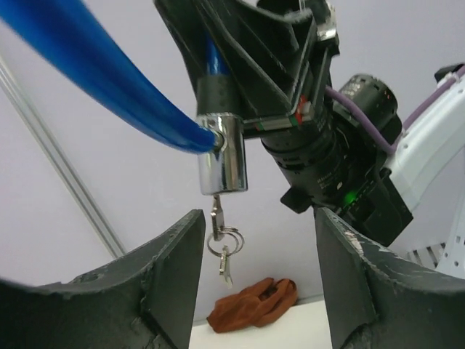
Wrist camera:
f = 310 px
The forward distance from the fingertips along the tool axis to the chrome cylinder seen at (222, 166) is 1.9 cm.
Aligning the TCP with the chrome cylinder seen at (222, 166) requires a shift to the left.
